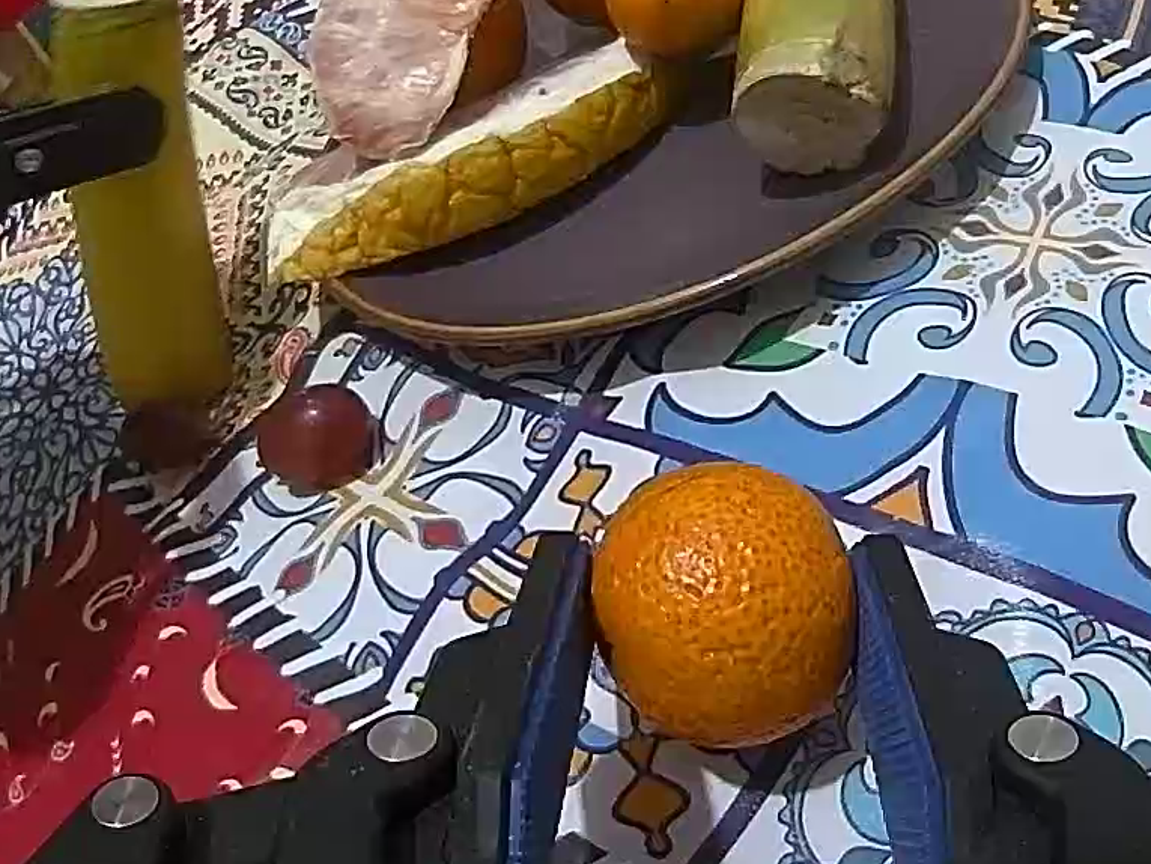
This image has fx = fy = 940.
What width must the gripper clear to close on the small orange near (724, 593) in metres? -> 0.031
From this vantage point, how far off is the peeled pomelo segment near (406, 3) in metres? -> 0.202
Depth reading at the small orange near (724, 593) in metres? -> 0.102
